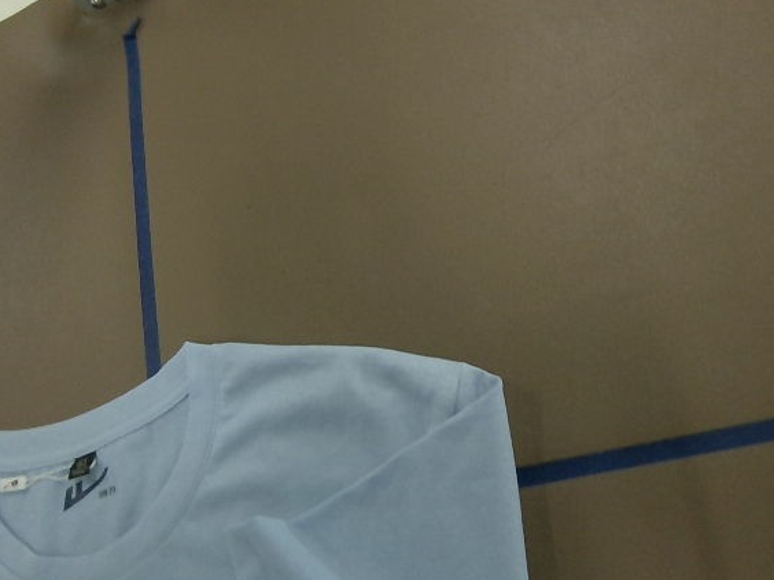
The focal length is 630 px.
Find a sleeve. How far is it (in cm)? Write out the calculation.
Position in the image: (415, 547)
Endpoints: (232, 526), (517, 494)
Size in pixels = √((517 - 232)² + (526 - 494)²) = 287 px
True size ≈ 15.4 cm
Depth = focal length × true size / size in pixels = 630 × 15.4 / 287 = 33.8 cm
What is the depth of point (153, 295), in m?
0.395
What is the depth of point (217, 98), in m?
0.421
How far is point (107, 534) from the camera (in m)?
0.360
